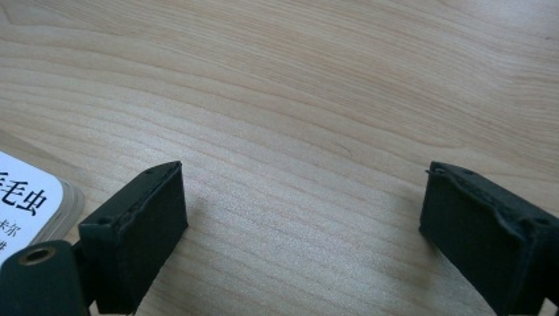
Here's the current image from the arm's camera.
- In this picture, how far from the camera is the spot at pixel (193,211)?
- 10.1 centimeters.
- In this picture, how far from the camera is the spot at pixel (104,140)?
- 11.5 centimeters.
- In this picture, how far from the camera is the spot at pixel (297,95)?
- 12.4 centimeters.
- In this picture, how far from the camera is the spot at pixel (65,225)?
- 9.6 centimeters.
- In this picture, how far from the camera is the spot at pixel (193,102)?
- 12.3 centimeters.
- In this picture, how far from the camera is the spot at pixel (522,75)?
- 12.9 centimeters.
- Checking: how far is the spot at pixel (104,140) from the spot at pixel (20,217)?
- 3.8 centimeters.
